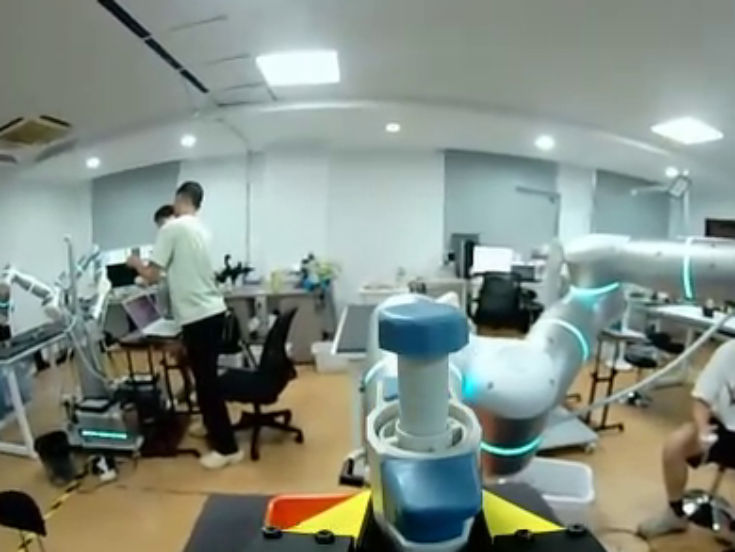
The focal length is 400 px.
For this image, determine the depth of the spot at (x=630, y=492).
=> Close to 1569 mm.
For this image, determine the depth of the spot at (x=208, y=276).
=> Close to 2178 mm.
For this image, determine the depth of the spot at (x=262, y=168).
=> Close to 5246 mm.
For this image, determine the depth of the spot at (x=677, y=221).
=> Close to 5176 mm.
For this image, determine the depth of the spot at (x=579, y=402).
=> Close to 2768 mm.
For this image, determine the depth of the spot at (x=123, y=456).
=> Close to 2081 mm.
